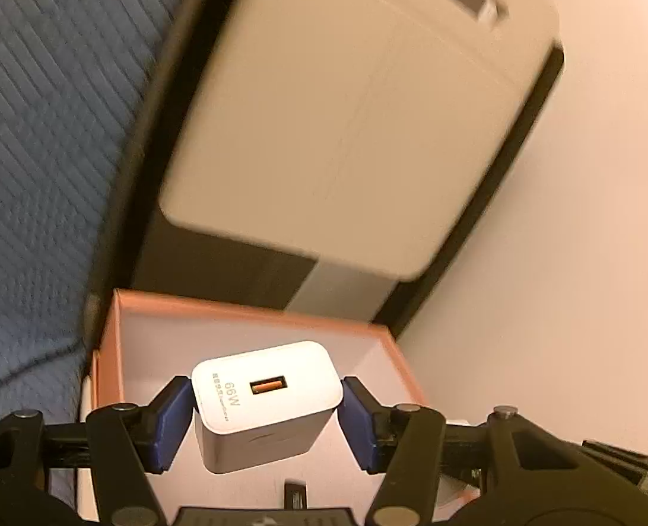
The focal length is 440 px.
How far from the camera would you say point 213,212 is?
0.382 metres

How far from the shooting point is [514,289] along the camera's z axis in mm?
574

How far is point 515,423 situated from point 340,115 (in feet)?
1.061

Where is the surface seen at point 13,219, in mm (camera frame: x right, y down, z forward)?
(-273, -42, 326)

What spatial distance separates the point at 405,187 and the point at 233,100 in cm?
19.4

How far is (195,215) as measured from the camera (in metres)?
0.376

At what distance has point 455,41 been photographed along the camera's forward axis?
355 mm

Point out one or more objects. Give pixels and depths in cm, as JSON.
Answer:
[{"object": "white charger", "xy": [267, 406], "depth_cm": 12.0}]

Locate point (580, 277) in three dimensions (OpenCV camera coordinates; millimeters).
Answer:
(326, 14, 498)

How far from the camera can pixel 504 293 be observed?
0.585 metres

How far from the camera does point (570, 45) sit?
523 mm

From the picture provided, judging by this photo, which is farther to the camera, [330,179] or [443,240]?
[443,240]

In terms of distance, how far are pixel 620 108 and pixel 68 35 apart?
2.005ft

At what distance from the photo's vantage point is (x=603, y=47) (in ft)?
1.577

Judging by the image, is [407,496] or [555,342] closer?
[407,496]

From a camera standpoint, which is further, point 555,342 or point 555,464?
point 555,342

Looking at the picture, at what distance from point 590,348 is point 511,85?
12.49 inches

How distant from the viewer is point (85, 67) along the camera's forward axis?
0.914 ft
